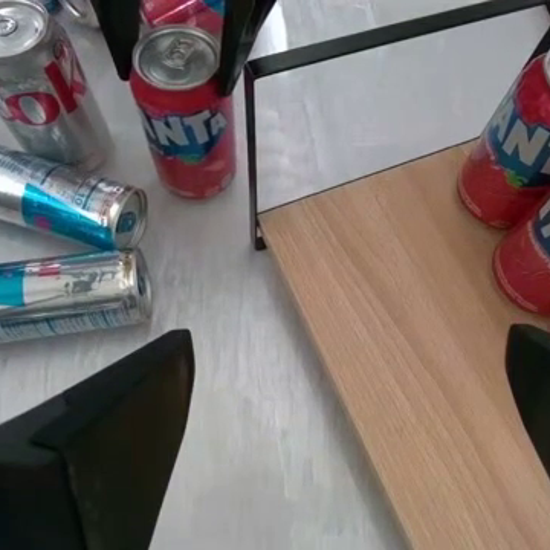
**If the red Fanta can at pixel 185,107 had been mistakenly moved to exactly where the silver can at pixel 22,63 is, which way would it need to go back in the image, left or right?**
Right

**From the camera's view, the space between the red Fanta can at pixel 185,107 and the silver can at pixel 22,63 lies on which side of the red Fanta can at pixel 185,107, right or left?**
Left

